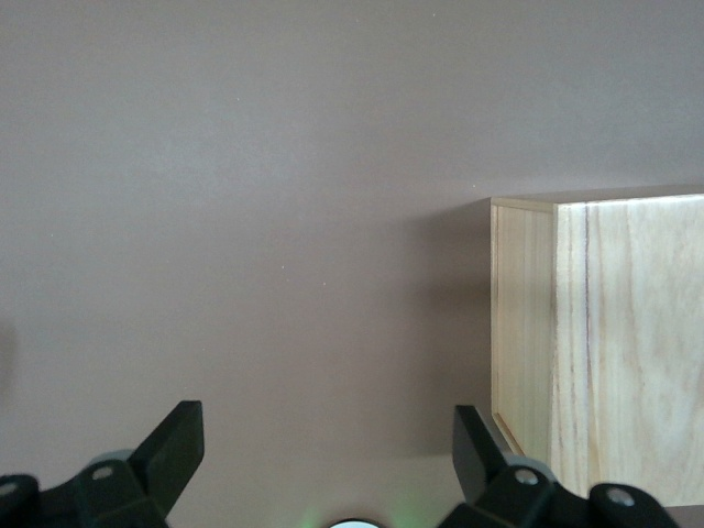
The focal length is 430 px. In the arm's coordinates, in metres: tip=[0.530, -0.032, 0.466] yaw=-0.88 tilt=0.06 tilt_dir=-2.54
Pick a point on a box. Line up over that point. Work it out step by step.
Box: pixel (615, 352)
Going straight down, the gripper lands at: (350, 262)
Gap right in the picture: about 0.275 m
Gap up in the picture: about -0.072 m
Picture right, in the arm's axes = (cos(yaw), sin(yaw)) = (cos(-0.88), sin(-0.88)) = (0.637, -0.771)
Picture up, in the arm's axes = (-sin(yaw), cos(yaw)) = (0.771, 0.637)
Move = gap right * picture right + gap up * picture up = 0.275 * (0.637, -0.771) + (-0.072) * (0.771, 0.637) = (0.120, -0.258) m
New position = tip + move = (0.530, -0.032) + (0.120, -0.258) = (0.650, -0.290) m
Length of the move = sqrt(0.120^2 + (-0.258)^2) = 0.285 m
Lined up before moving (within 0.02 m)? 0.285 >= 0.02, so no
